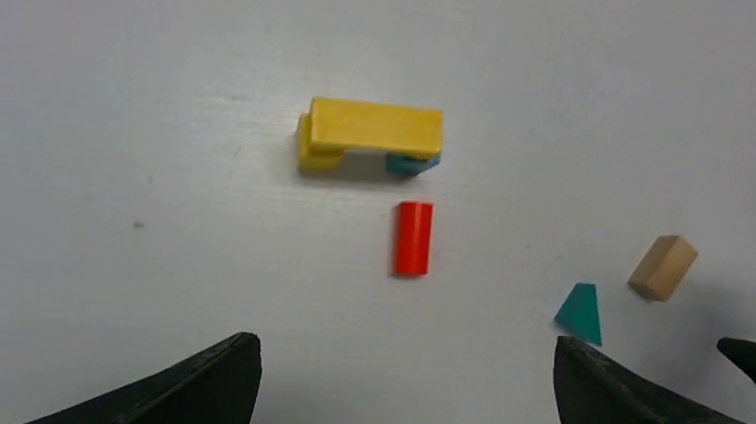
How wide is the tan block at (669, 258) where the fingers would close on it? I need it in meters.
Approximately 0.03 meters.

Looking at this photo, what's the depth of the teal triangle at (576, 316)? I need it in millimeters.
The camera is 404 millimeters from the teal triangle at (576, 316).

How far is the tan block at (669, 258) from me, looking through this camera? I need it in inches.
Looks like 17 inches.

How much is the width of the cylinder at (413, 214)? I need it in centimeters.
Approximately 2 centimeters.

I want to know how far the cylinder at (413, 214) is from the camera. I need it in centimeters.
Somewhere near 36 centimeters.

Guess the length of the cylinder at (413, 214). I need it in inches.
I'd say 2 inches.

